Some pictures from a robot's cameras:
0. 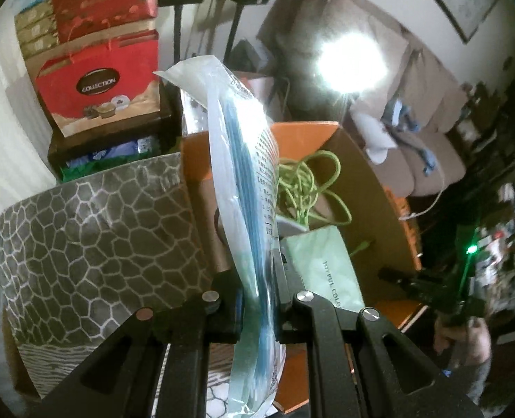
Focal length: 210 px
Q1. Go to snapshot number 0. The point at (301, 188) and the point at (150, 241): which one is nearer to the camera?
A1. the point at (150, 241)

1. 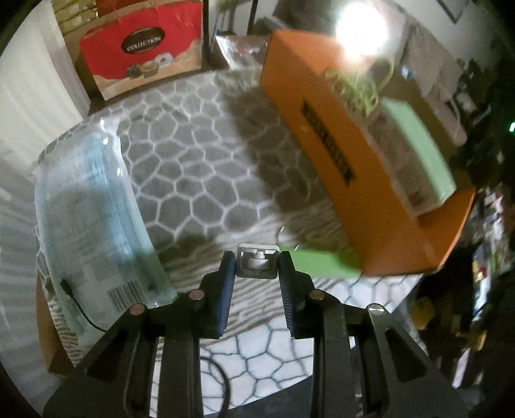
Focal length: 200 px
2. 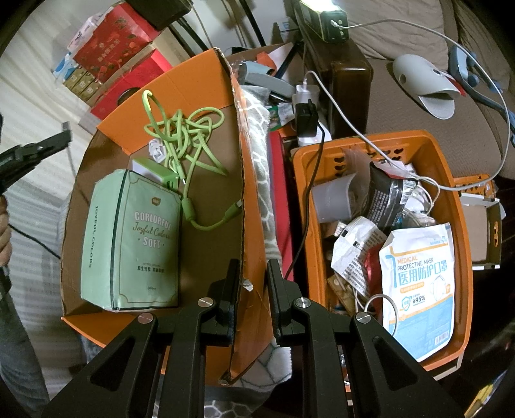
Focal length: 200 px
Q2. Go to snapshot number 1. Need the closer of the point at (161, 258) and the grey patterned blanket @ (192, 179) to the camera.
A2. the point at (161, 258)

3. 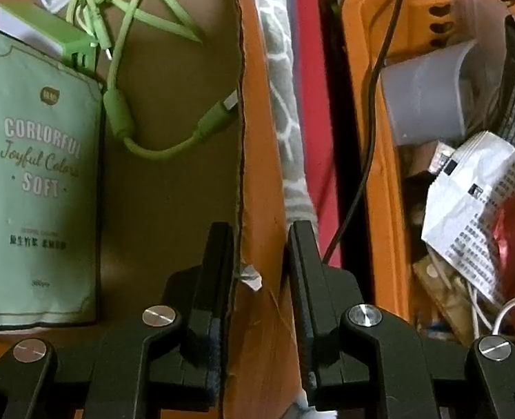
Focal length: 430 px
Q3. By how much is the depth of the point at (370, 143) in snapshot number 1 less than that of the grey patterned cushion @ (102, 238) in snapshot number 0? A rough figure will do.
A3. 101 mm

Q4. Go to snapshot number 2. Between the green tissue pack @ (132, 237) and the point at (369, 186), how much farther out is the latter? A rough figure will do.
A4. 68 mm

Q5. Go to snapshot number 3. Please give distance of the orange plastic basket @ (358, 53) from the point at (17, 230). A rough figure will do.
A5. 211 mm

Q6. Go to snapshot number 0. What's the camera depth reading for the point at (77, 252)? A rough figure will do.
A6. 204 mm

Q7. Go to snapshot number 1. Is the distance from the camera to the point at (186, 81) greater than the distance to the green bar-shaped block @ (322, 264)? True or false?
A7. true

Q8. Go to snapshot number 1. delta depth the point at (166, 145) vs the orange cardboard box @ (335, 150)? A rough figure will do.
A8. 29 mm

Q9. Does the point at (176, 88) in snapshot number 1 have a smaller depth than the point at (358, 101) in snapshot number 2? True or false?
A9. true

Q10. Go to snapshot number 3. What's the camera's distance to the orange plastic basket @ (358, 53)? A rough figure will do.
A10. 243 mm

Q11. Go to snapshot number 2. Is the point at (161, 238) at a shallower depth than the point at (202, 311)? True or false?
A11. false

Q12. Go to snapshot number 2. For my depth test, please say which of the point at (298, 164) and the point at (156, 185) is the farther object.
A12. the point at (298, 164)

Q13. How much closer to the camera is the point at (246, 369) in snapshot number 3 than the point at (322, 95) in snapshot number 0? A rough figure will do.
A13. 422 mm

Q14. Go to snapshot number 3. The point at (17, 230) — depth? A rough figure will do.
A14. 148 mm

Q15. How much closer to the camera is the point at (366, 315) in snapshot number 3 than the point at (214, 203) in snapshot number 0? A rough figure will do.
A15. 202 mm

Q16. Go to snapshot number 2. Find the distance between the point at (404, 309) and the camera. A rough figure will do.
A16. 148 mm

